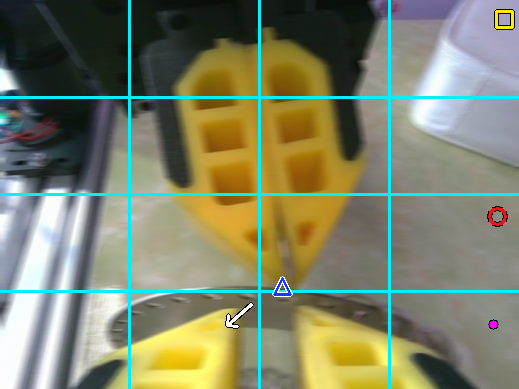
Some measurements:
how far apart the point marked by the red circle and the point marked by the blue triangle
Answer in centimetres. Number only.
31.0
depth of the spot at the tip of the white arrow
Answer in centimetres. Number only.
7.8
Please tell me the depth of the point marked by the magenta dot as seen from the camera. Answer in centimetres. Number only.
23.6
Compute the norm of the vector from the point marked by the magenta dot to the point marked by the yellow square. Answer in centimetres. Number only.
33.8
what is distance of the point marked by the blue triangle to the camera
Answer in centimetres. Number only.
8.4
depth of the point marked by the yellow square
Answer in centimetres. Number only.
36.4
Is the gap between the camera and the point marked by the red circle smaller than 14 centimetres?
No.
